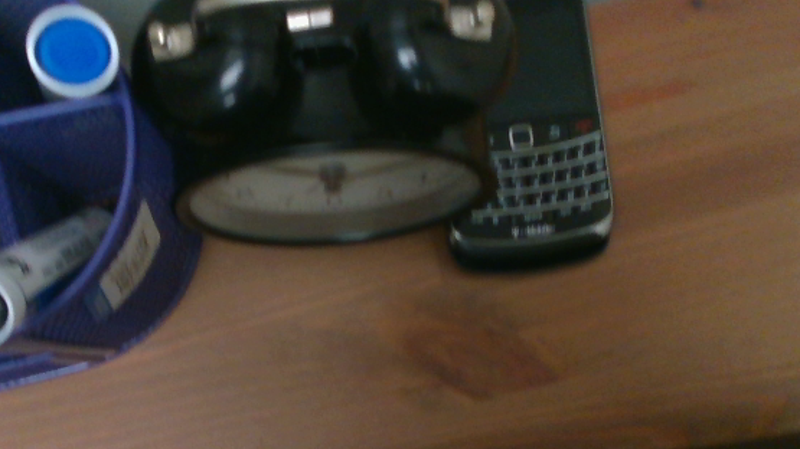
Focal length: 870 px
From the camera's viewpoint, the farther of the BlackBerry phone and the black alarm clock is the BlackBerry phone.
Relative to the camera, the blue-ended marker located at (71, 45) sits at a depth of 17.5 cm.
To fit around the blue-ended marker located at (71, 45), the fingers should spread 1.7 cm.
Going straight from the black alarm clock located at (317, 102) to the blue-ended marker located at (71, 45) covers 6.1 cm.
